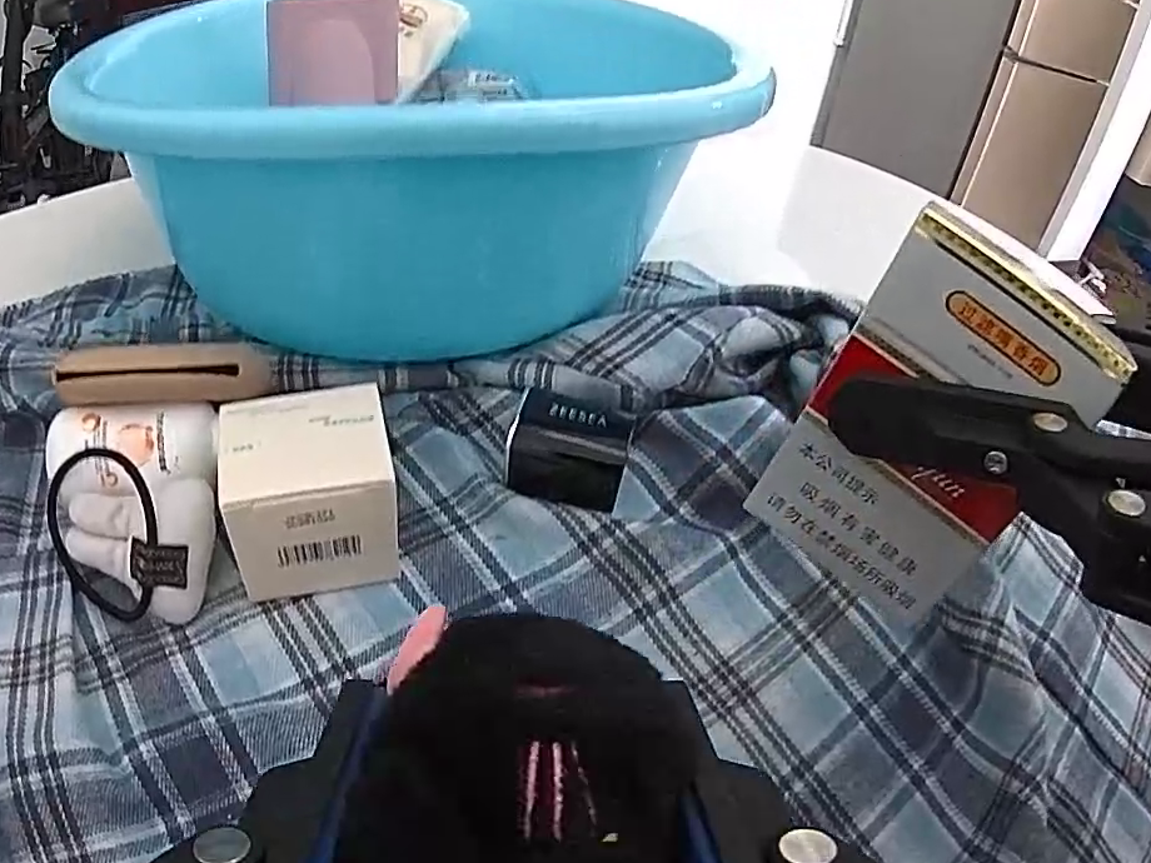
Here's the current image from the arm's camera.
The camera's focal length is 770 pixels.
The real width of the black box at 571,443 is roughly 0.040 metres.
In this photo, of the white box at 305,490 and the black plush toy, the one closer to the camera is the black plush toy.
Relative to the camera, the black box at 571,443 sits at a depth of 0.255 metres.
Of the blue basin and the carton, the one nearer the lens is the carton.
In this image, the depth of the tan case is roughly 0.222 metres.
